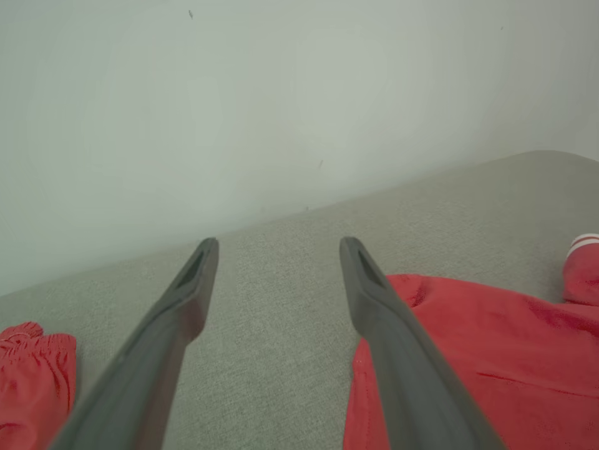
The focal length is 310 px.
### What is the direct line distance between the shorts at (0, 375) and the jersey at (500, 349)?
35.7 cm

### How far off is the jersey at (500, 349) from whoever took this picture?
20.8 cm

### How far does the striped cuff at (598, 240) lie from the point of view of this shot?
28.2 cm

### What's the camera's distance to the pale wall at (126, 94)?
38.5 cm

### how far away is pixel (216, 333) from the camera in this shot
25.6 cm

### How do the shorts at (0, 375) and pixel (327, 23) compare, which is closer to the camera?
the shorts at (0, 375)

